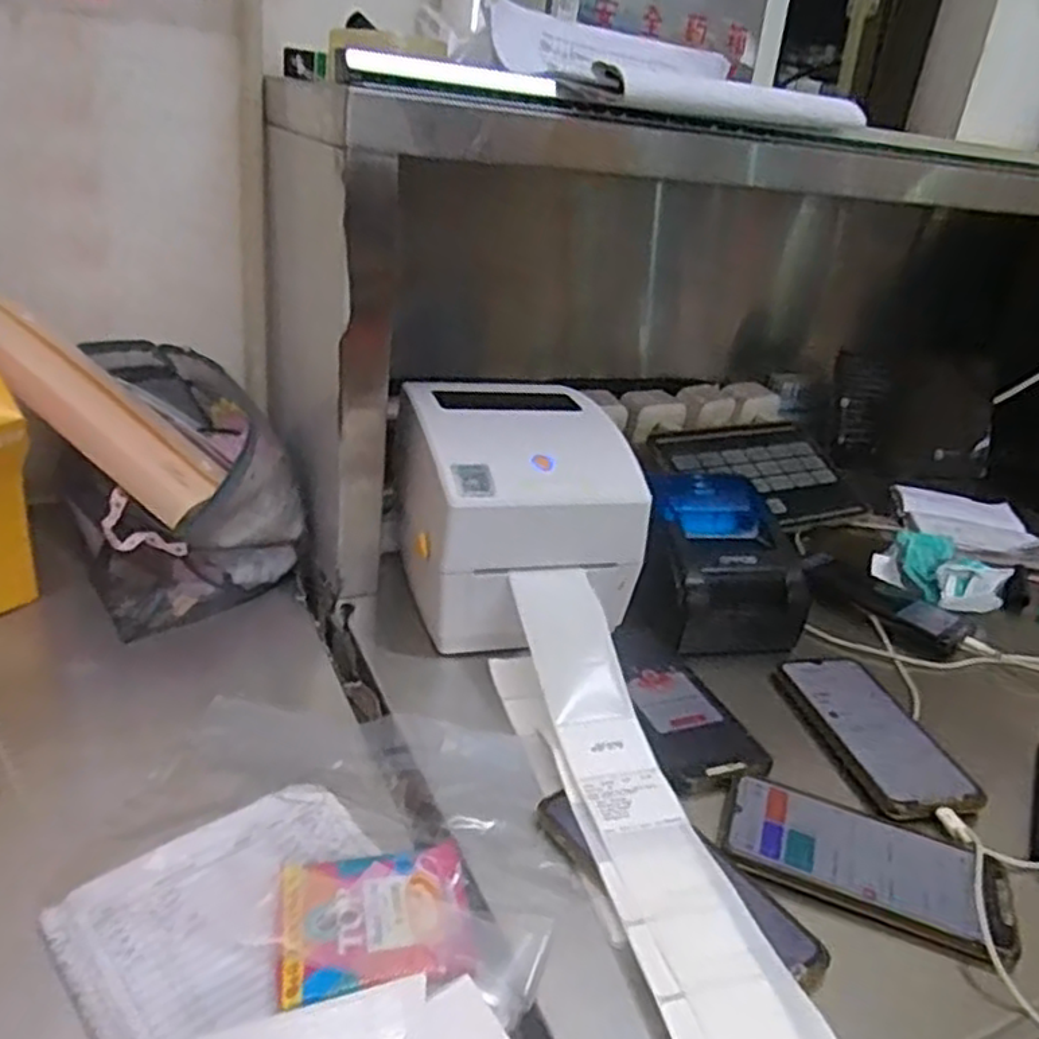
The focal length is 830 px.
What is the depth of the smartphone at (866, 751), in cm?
64.6
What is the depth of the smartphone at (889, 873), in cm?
52.3
